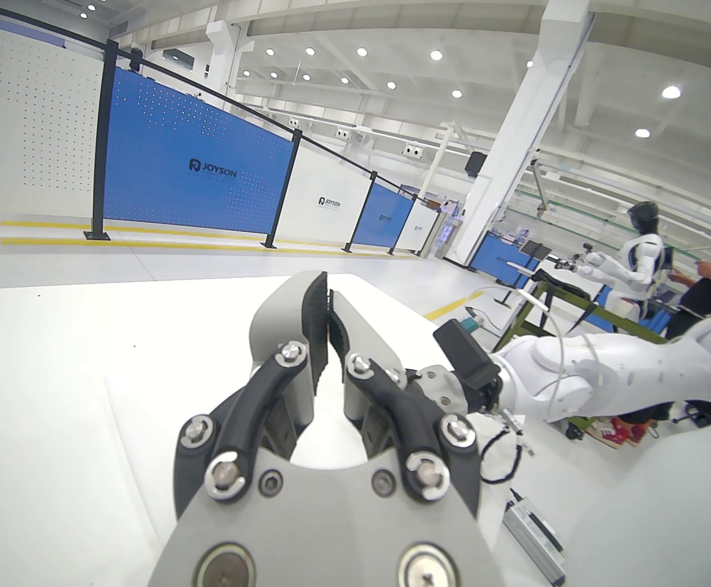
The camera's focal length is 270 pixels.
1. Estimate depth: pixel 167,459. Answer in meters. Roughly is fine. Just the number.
0.23
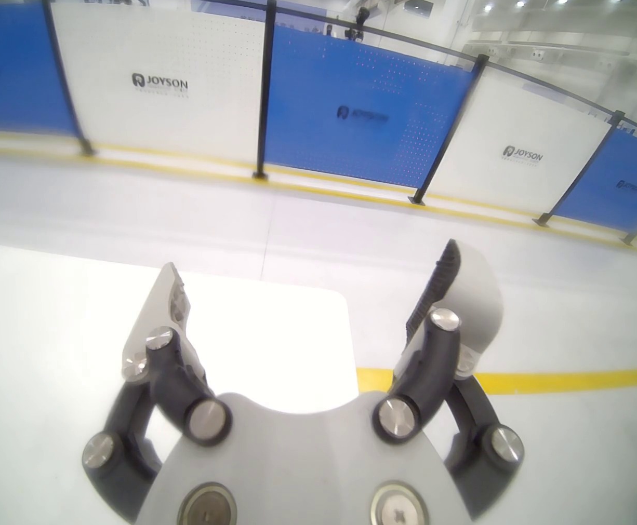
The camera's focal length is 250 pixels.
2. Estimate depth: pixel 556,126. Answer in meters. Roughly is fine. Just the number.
1.92
